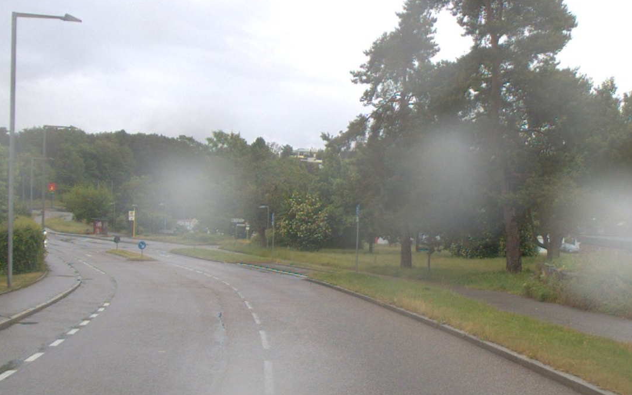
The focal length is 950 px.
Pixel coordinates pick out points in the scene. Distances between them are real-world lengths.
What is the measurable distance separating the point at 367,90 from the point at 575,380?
41164 mm

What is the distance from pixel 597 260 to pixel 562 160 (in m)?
18.3

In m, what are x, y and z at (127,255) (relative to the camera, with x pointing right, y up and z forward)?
(-14.95, -4.47, 76.37)

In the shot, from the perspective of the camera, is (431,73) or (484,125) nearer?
(484,125)

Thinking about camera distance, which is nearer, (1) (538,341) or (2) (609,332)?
(1) (538,341)

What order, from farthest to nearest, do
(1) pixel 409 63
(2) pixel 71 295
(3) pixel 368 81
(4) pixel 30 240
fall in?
(1) pixel 409 63, (3) pixel 368 81, (4) pixel 30 240, (2) pixel 71 295

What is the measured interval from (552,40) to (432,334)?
2224cm

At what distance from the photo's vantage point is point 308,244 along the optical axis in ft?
256

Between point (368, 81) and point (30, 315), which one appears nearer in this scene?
point (30, 315)

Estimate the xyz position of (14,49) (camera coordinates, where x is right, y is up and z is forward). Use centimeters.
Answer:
(-914, 429, 2968)

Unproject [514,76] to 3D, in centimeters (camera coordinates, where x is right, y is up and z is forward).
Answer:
(750, 435, 3572)

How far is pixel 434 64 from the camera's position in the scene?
45275 millimetres

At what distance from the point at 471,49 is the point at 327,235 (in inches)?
1665

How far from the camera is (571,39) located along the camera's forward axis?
120ft

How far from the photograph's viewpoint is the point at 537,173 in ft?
129

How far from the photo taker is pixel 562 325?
16805 mm

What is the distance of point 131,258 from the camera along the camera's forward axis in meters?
73.0

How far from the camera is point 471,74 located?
120ft

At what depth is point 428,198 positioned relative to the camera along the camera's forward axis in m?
37.1

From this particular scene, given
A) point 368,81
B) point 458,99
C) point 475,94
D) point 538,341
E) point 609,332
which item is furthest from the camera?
point 368,81

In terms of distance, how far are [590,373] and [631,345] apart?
11.7 feet

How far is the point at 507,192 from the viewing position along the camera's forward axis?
1523 inches

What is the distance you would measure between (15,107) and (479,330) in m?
19.1
